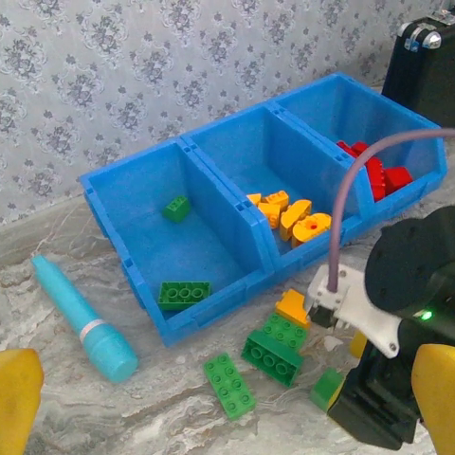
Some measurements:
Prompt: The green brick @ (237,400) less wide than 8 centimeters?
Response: Yes.

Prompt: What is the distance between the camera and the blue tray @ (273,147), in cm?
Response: About 59.8 centimeters.

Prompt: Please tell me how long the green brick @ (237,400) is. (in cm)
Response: About 6.5 centimeters.

